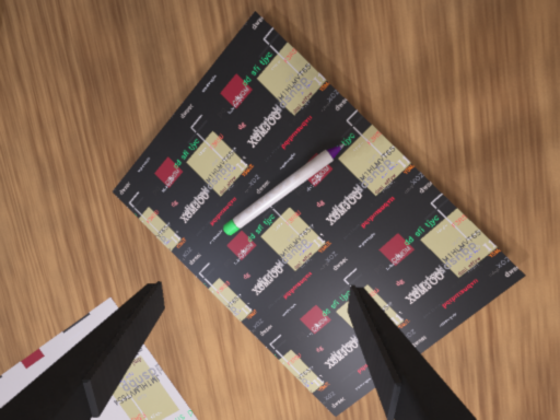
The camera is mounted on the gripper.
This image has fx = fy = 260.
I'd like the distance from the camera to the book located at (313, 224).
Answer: 16.8 centimetres.
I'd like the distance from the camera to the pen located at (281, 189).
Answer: 16.0 centimetres.
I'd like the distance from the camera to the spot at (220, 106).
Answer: 16.7 centimetres.
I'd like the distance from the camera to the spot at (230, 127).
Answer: 16.8 centimetres.
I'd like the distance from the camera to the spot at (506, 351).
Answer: 17.3 centimetres.
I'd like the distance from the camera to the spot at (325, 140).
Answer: 16.0 centimetres.
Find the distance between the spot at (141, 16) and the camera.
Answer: The spot at (141, 16) sits about 18.1 centimetres away.
